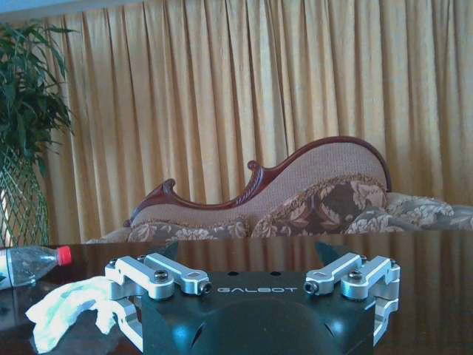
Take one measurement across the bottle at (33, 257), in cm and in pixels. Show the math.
Actual size ≈ 5.5 cm
Edge pixels: (31, 246), (37, 278)
Size in pixels = √((37 - 31)² + (278 - 246)²) = 33 px
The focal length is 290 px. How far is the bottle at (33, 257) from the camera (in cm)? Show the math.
Distance from the camera = focal length × actual size / size in pixels = 290 × 5.5 / 33 = 48.3 cm
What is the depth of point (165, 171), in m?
2.475
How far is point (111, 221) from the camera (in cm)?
253.4
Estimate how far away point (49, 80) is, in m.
2.281
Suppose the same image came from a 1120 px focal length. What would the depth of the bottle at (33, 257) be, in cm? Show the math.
Distance from the camera = focal length × actual size / size in pixels = 1120 × 5.5 / 33 = 186.7 cm
